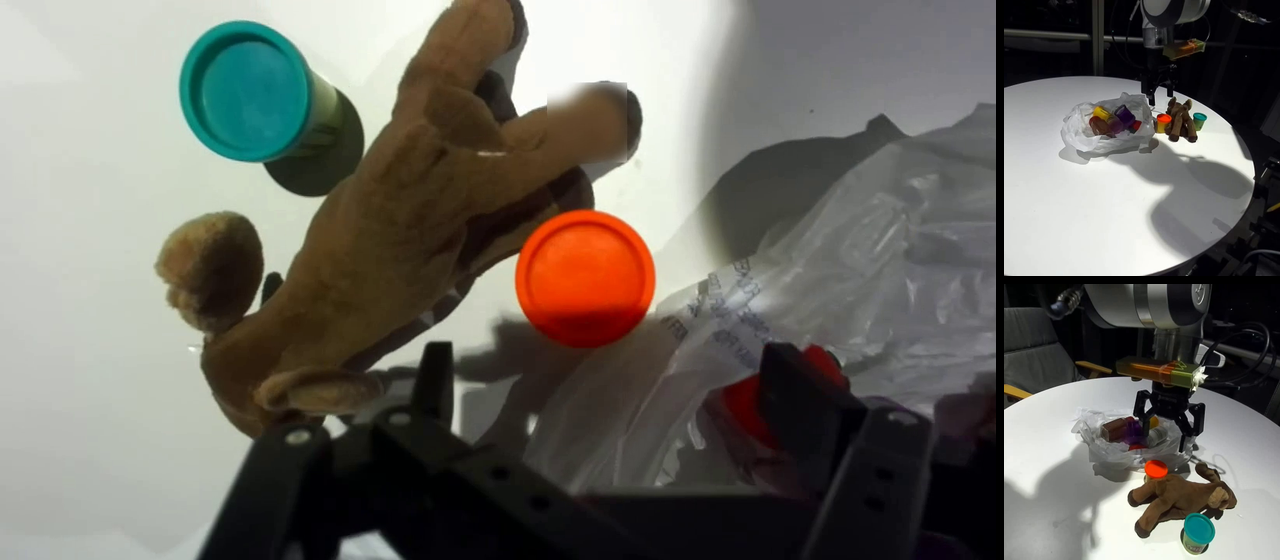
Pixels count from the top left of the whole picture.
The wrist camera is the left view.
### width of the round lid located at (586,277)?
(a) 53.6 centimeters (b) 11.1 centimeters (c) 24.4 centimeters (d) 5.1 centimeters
d

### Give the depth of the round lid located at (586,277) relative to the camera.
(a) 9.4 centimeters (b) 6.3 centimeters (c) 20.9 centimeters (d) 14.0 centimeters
c

